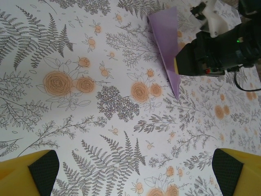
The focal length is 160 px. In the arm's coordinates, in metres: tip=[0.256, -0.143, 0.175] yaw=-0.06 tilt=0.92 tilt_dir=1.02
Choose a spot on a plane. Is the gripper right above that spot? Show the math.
Plane: pixel (167, 44)
Going straight down, the gripper lands at: (75, 154)
Offset right in the picture: about 0.176 m
Offset up in the picture: about 0.237 m
Picture right, in the arm's axes = (cos(yaw), sin(yaw)) = (cos(-0.06), sin(-0.06)) = (0.998, -0.060)
Picture up, in the arm's axes = (-sin(yaw), cos(yaw)) = (0.060, 0.998)
Move = offset right * picture right + offset up * picture up = 0.176 * (0.998, -0.060) + 0.237 * (0.060, 0.998) = (0.190, 0.226) m
Goal = tip + move = (0.256, -0.143) + (0.190, 0.226) = (0.446, 0.083) m
Length of the move = sqrt(0.190^2 + 0.226^2) = 0.295 m
Lined up (within 0.02 m)? 0.295 >= 0.02, so no
